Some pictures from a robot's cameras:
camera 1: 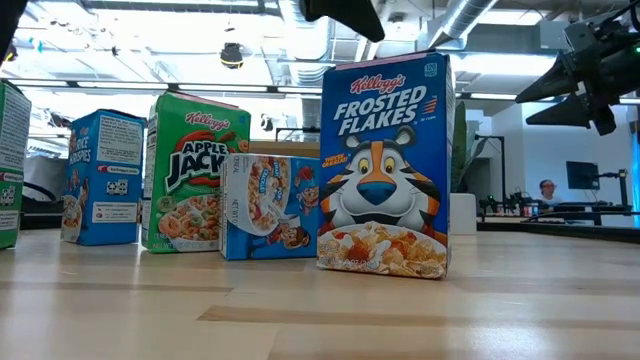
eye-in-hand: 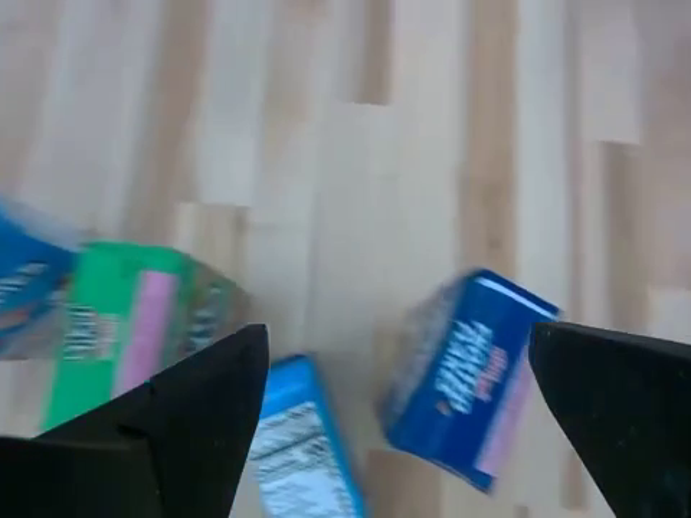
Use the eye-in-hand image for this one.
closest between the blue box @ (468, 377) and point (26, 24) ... The blue box @ (468, 377)
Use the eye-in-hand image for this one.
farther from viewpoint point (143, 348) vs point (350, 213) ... Point (350, 213)
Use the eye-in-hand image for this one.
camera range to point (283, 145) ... 32.3 cm
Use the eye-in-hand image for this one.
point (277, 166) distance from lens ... 31.9 cm
